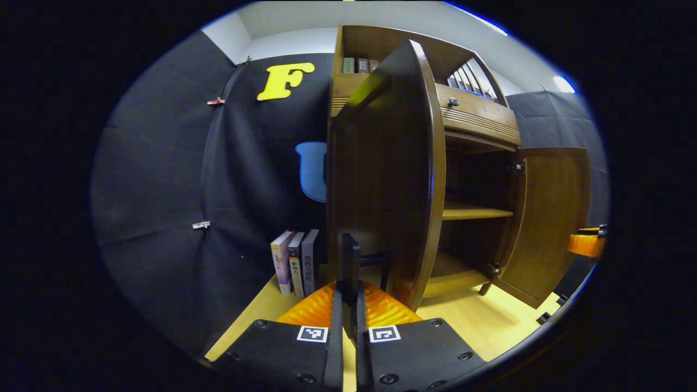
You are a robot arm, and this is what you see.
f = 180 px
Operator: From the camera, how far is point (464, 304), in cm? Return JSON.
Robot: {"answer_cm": 41.0}
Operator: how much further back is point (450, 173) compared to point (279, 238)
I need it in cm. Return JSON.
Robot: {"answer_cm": 14.3}
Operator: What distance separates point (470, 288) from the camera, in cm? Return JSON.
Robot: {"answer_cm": 49.9}
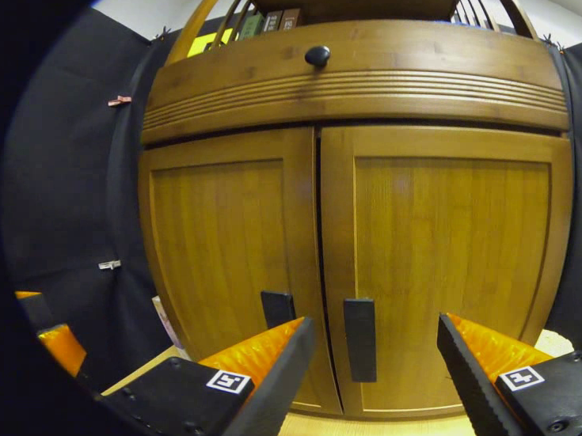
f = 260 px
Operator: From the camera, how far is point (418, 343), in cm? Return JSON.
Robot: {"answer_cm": 22.9}
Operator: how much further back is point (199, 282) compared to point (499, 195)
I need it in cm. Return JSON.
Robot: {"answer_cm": 14.5}
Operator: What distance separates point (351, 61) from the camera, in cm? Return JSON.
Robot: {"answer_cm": 20.5}
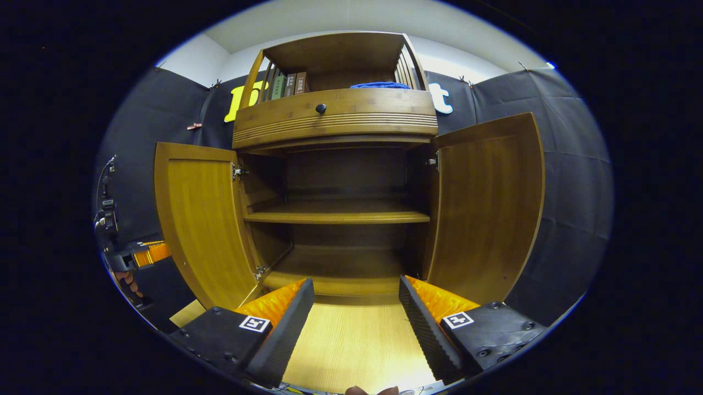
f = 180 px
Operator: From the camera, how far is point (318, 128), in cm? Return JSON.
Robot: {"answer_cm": 37.4}
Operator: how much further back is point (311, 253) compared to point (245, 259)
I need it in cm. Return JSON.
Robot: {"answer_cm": 35.0}
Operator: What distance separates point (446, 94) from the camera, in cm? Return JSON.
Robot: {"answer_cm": 87.6}
